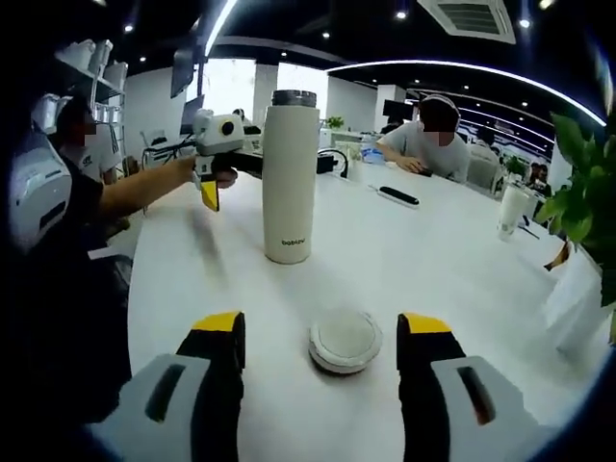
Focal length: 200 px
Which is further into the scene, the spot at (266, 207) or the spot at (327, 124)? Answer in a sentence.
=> Of the spot at (266, 207) and the spot at (327, 124), the one sitting further away is the spot at (327, 124).
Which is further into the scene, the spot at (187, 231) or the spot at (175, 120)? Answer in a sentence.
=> Of the spot at (187, 231) and the spot at (175, 120), the one sitting further away is the spot at (175, 120).
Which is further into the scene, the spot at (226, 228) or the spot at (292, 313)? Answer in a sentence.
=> Of the spot at (226, 228) and the spot at (292, 313), the one sitting further away is the spot at (226, 228).
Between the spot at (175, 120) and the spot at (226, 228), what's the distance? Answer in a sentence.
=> The straight-line distance between the spot at (175, 120) and the spot at (226, 228) is 447.9 cm.
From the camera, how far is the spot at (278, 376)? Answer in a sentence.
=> The camera sees the spot at (278, 376) at a depth of 13.4 cm.
